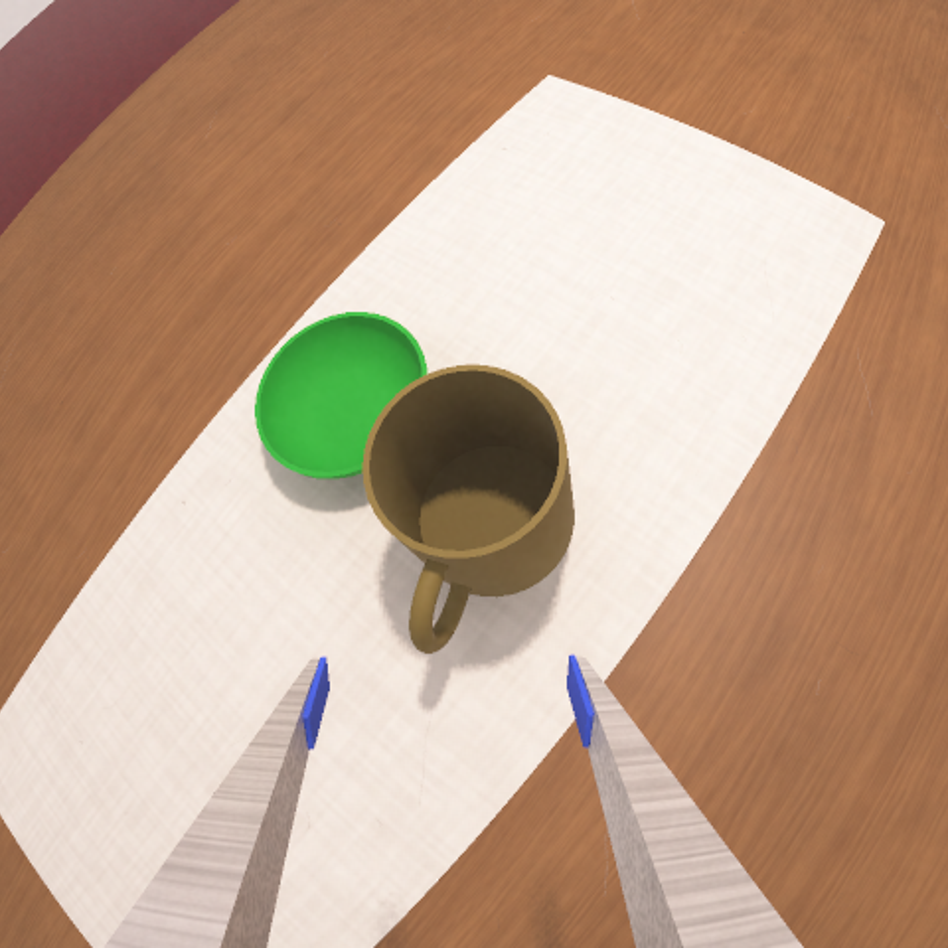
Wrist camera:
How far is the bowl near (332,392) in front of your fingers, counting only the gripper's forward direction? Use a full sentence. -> The forward offset of the bowl near (332,392) from the gripper's fingertips along the gripper's pointing direction is 26.8cm.
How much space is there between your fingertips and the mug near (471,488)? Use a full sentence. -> The separation between the fingertips and the mug near (471,488) measures 21.4cm.
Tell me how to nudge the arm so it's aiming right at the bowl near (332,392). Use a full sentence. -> The horizontal and vertical correction to target the bowl near (332,392) is 6.9cm to the left and 1.8cm up.
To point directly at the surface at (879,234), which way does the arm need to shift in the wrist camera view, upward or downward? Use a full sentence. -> In the wrist camera image, pointing straight at the surface at (879,234) requires the gripper to move up.
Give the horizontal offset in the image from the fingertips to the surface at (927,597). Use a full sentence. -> The left/right displacement of the surface at (927,597) relative to the tool tip is 25.2cm to the right.
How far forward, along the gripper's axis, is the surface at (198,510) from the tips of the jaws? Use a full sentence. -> Along the tool axis, the surface at (198,510) sits beyond the tool tip by 24.5cm.
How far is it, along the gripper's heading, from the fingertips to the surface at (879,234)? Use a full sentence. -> In the pointing direction, the distance still to close between the jaws and the surface at (879,234) is 26.4cm.
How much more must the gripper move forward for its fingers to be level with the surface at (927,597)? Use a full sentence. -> The along-axis distance from the fingertips to the surface at (927,597) works out to 12.5cm.
